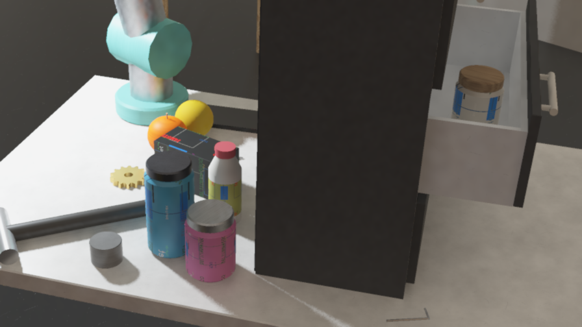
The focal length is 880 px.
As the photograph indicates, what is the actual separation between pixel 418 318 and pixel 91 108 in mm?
776

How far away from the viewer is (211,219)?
1145 mm

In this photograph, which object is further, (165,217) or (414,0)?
(165,217)

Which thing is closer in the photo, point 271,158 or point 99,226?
point 271,158

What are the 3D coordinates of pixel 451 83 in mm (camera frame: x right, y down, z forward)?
(255, -127, 1387)

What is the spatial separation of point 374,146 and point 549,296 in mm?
343

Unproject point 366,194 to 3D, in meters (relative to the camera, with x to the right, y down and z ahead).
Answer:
(0.095, 0.039, 1.103)

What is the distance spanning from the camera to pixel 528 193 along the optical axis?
4.648 ft

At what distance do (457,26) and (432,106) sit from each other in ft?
0.58

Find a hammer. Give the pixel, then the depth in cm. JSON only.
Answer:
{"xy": [60, 225], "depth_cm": 125.6}

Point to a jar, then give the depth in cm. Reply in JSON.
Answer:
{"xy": [210, 241], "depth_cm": 114.4}

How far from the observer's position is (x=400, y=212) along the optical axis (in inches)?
43.51

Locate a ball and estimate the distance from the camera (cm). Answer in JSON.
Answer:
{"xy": [195, 116], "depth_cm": 148.7}

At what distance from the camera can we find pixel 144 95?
5.115ft

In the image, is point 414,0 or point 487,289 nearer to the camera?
point 414,0

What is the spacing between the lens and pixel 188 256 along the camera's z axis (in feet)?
3.86

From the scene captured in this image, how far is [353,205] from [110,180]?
1.508 ft

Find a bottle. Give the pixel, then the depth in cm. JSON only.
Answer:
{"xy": [226, 177], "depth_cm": 125.9}

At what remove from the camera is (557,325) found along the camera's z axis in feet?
3.74

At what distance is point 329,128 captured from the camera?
1.07 metres

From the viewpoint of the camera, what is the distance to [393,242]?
113.0cm
